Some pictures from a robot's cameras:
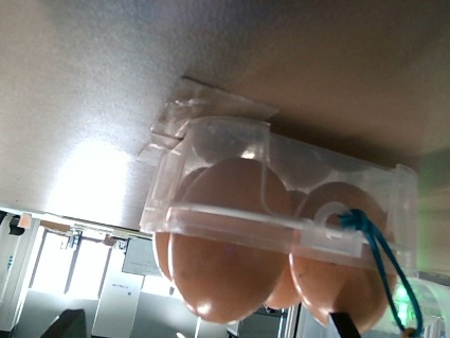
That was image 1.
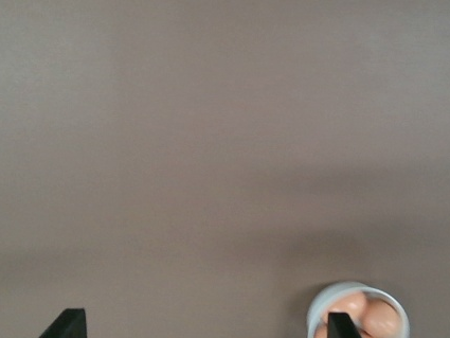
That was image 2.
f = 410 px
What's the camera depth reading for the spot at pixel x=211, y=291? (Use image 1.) 14.1 cm.
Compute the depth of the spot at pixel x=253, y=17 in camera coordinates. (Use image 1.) 8.0 cm.
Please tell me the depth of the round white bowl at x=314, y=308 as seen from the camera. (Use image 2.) 48.4 cm.
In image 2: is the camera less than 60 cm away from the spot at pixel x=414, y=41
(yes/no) Yes.
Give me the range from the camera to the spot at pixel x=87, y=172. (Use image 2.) 46.0 cm.
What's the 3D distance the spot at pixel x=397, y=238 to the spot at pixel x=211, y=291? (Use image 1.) 6.8 cm.
